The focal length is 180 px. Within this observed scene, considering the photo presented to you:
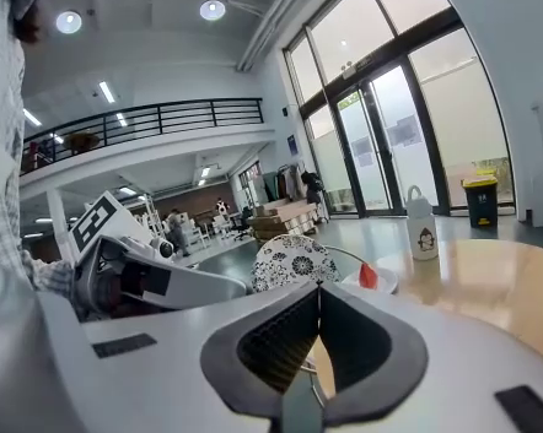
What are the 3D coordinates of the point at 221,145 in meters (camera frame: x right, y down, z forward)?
(-1.232, -1.655, 4.311)

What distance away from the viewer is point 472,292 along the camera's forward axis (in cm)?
22.4

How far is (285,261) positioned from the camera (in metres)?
0.77

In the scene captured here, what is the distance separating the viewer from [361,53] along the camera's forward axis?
6.826 ft

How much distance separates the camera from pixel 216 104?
422.7cm

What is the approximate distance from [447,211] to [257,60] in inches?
222.23

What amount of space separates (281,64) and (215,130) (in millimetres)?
2227

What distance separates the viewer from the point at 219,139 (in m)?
4.28

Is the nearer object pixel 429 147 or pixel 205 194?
pixel 429 147

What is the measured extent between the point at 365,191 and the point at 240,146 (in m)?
3.50

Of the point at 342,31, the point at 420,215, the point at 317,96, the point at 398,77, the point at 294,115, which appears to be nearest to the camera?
the point at 420,215

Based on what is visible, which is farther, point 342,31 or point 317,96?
point 317,96

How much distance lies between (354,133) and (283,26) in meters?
2.99

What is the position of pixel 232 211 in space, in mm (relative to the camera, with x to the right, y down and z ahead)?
(-1265, -150, 6210)

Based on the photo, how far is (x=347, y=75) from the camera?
2.46 metres

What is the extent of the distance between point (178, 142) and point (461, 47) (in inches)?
205.57

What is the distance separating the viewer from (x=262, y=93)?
14.740 ft

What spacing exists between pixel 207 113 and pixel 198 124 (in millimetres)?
359

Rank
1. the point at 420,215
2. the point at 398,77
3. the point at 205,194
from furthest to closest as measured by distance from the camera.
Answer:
the point at 205,194
the point at 398,77
the point at 420,215

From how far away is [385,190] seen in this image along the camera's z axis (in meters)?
2.69

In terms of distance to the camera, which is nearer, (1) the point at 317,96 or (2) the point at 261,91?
(1) the point at 317,96

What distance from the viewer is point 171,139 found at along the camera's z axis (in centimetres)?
381.8

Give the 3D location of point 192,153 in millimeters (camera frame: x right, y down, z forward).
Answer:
(-1900, -1409, 4233)
